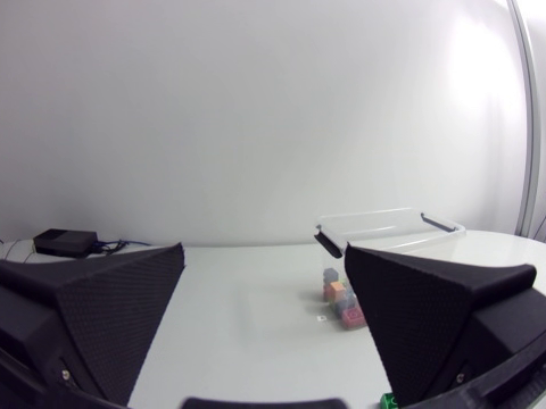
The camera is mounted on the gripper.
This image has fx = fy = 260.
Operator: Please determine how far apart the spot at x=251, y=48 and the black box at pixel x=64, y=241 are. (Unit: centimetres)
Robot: about 85.1 cm
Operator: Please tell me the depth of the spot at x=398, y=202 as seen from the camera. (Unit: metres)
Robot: about 0.847 m
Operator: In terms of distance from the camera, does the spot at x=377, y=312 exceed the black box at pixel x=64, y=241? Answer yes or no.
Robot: no
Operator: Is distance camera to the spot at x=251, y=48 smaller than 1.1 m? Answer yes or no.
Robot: yes
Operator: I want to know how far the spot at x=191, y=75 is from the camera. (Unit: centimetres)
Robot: about 67.9 cm
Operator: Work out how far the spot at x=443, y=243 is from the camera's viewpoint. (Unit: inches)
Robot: about 15.2 in
